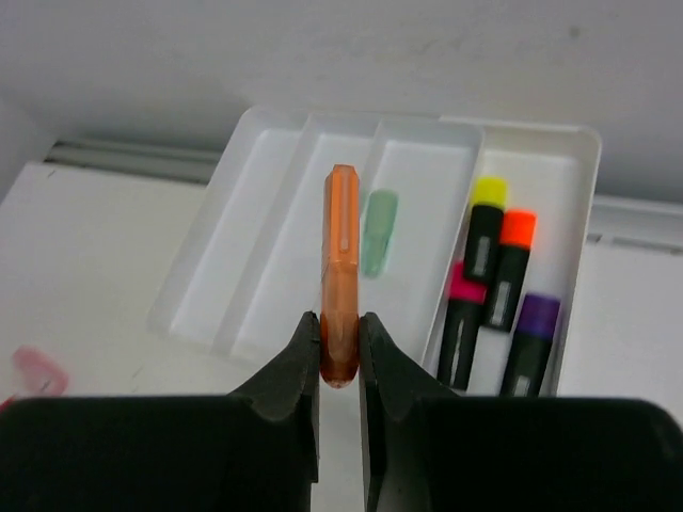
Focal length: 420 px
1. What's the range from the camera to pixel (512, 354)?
Approximately 31.7 centimetres.
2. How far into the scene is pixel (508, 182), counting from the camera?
I'd say 37.8 centimetres.
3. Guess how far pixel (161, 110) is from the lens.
Estimated at 52.2 centimetres.
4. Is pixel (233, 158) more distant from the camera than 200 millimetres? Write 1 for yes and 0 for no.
1
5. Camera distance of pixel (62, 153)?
Roughly 61.7 centimetres.
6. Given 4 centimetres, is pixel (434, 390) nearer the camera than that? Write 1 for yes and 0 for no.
0
